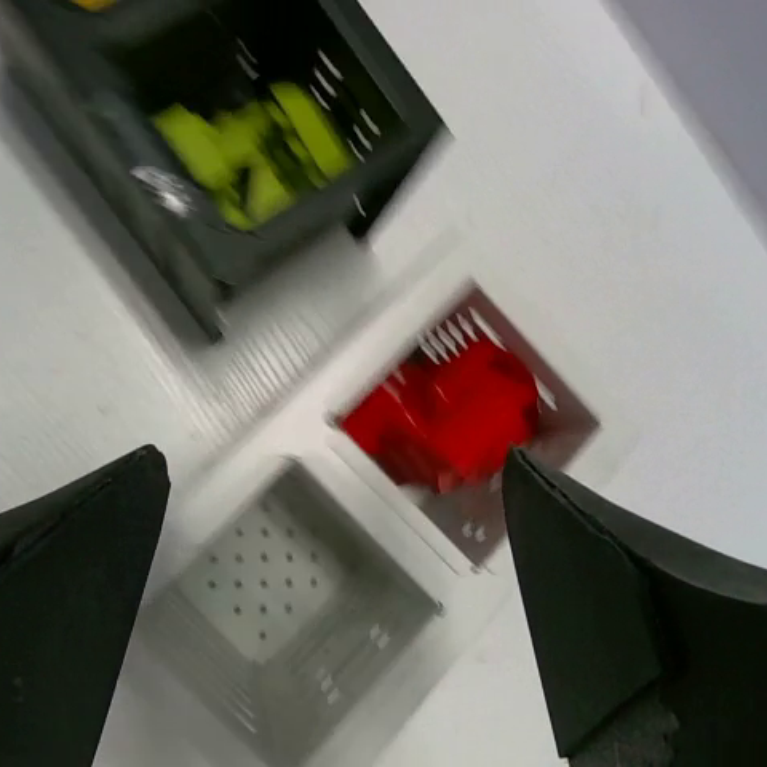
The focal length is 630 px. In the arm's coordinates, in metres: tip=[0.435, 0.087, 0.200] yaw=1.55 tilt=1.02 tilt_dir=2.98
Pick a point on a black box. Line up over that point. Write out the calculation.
Black box: at (101, 71)
Spot straight below the gripper: (299, 463)
Error right in the image ~ -0.070 m
Error up in the image ~ 0.129 m
Image right, in the arm's axes = (cos(yaw), sin(yaw)) = (cos(1.55), sin(1.55)) = (0.021, 1.000)
Image up, in the arm's axes = (-sin(yaw), cos(yaw)) = (-1.000, 0.021)
Move = error right * image right + error up * image up = -0.070 * (0.021, 1.000) + 0.129 * (-1.000, 0.021) = (-0.130, -0.067) m
New position = tip + move = (0.435, 0.087) + (-0.130, -0.067) = (0.305, 0.020) m
Distance to move = sqrt((-0.130)**2 + (-0.067)**2) = 0.146 m
Lined up already (within 0.02 m)? 0.146 >= 0.02, so no
